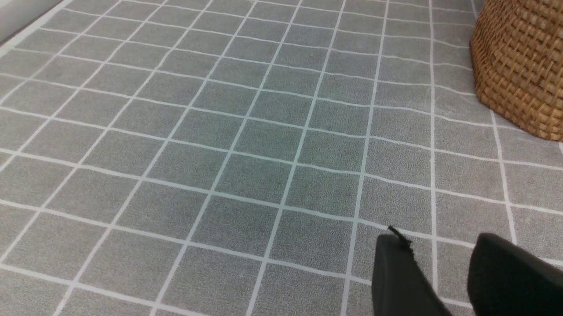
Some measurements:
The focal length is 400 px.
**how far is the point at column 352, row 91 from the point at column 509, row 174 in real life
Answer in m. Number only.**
0.14

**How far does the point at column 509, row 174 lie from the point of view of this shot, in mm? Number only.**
282

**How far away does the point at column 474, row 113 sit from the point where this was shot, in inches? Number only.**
13

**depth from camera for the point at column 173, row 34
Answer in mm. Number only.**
403

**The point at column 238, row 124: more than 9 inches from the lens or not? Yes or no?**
yes

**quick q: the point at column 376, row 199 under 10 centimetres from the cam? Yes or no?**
no

